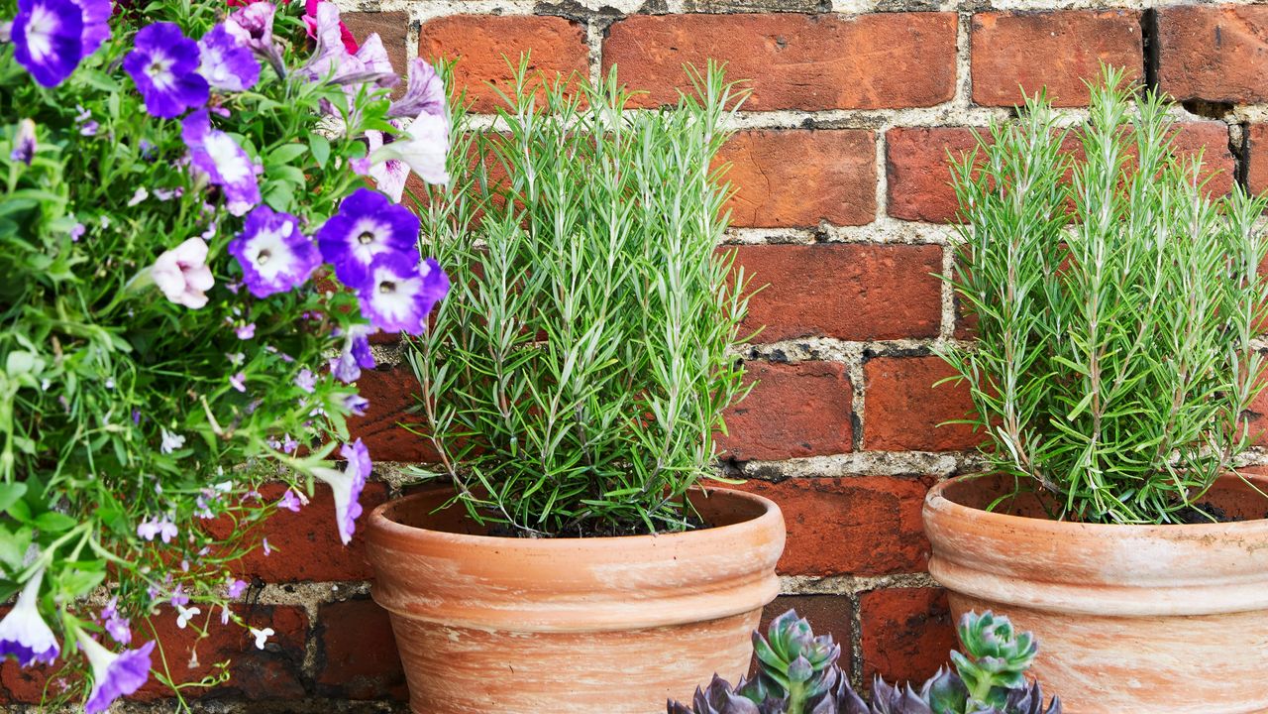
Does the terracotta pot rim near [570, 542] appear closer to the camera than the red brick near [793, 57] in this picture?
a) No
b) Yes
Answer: b) Yes
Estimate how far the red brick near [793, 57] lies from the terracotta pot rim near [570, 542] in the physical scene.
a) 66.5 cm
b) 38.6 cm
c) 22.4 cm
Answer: b) 38.6 cm
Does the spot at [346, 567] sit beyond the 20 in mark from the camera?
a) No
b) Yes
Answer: b) Yes
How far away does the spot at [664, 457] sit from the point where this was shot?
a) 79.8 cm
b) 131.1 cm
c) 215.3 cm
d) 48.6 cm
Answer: a) 79.8 cm
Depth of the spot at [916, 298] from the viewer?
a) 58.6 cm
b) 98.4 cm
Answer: b) 98.4 cm
